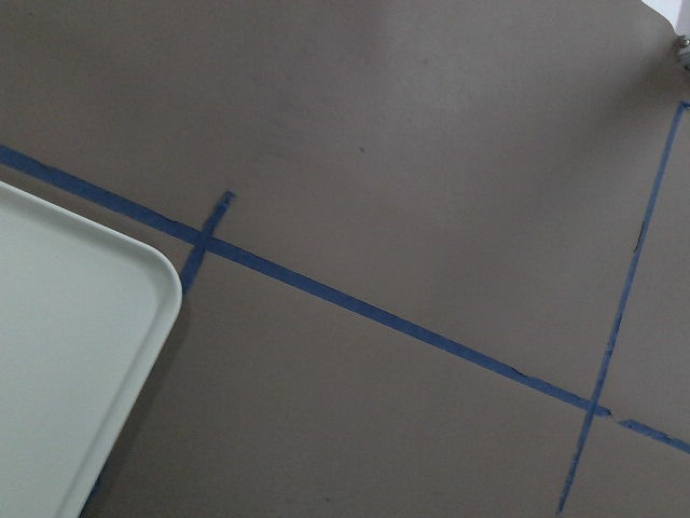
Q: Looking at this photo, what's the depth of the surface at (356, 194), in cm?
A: 37.2 centimetres
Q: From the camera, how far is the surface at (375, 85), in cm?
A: 37.9 centimetres
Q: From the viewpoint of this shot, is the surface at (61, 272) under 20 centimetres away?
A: no
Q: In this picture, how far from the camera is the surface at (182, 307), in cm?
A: 32.1 centimetres
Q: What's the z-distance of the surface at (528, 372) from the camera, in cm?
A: 44.3 centimetres
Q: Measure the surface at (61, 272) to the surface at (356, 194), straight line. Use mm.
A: 199 millimetres
